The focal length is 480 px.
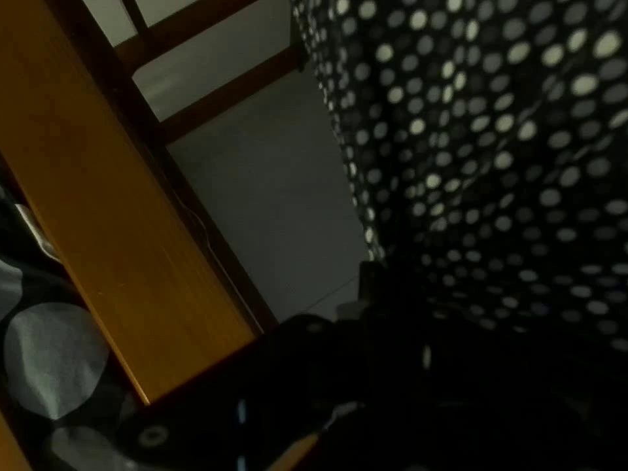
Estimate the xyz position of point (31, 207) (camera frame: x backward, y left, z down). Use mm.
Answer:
(-342, 206, -21)

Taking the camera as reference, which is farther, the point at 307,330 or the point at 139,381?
the point at 139,381

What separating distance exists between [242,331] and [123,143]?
0.545 feet

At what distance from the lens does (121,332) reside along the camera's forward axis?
12.98 inches

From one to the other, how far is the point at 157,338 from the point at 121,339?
2.5 centimetres

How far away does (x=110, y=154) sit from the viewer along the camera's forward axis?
35.2 cm

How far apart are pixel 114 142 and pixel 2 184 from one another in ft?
0.288

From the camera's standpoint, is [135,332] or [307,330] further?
[135,332]

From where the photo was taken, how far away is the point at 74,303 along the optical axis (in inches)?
13.33

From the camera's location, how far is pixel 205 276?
0.340 metres

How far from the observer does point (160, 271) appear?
339 mm

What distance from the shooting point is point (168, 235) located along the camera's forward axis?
0.344 meters

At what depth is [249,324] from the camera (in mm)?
340

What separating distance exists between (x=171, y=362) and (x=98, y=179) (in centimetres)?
14.4

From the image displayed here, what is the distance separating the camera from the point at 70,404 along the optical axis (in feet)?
1.065

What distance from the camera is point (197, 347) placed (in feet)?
1.081

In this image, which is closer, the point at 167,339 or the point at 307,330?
the point at 307,330

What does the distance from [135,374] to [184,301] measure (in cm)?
5.9

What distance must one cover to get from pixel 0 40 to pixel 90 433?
301 mm

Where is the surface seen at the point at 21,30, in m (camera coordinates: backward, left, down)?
(-0.364, 0.227, -0.159)

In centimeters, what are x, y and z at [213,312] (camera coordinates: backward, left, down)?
(-33.5, 7.1, 5.4)
